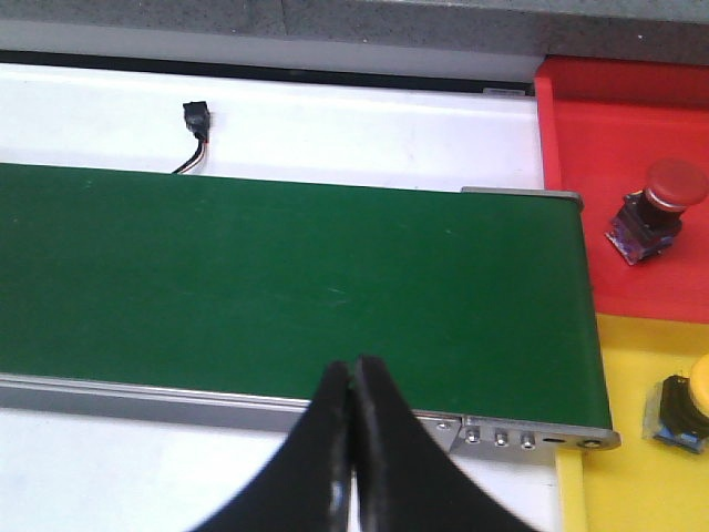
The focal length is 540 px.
Where should a highlight box go to cover the yellow button @ 700,370, left or right? Right
In the picture, is moving to the yellow button @ 700,370 from the centre a move towards or away from the left edge? Away from
